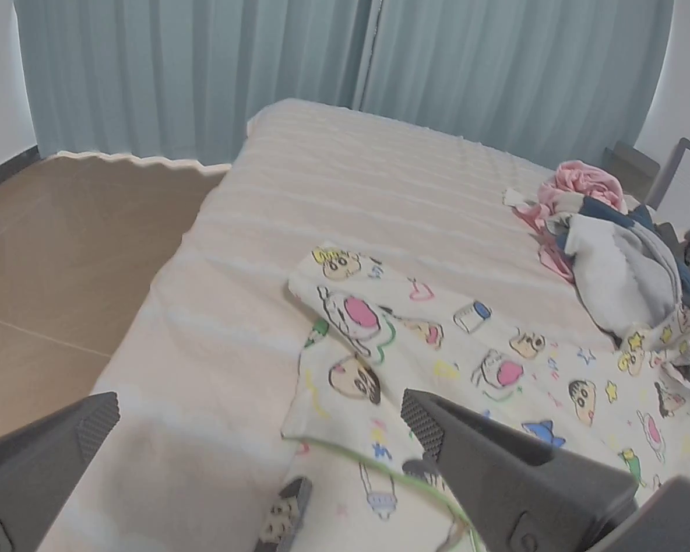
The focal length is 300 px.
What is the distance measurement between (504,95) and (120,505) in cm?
167.4

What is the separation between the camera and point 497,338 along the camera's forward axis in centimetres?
28.2

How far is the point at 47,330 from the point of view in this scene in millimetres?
503

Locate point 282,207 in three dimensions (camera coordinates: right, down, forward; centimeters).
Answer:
(-7.6, -8.6, 36.4)

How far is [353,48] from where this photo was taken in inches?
39.61

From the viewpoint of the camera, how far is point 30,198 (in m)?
0.786

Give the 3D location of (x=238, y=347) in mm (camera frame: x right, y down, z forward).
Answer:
(-74, 53, 204)

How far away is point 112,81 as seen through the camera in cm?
91.8

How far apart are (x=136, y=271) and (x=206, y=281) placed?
2.255 feet

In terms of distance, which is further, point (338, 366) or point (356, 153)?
point (356, 153)

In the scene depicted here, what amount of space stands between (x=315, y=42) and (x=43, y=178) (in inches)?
55.39

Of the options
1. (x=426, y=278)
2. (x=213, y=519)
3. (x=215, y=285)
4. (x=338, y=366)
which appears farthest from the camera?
(x=426, y=278)

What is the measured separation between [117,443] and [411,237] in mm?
356

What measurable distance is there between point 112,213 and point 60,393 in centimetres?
72.7

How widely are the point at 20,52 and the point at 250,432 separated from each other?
1.863 metres

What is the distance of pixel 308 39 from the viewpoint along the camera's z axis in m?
0.973

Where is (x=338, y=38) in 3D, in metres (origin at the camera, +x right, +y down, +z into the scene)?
(0.028, -0.911, 0.978)

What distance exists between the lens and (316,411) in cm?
17.4

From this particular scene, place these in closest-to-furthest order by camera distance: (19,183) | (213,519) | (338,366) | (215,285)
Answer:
(213,519), (338,366), (215,285), (19,183)

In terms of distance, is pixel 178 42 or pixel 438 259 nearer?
pixel 438 259

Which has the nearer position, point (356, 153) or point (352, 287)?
point (352, 287)

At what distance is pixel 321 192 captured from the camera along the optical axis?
41.8 centimetres

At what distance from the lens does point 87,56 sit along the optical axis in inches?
31.39
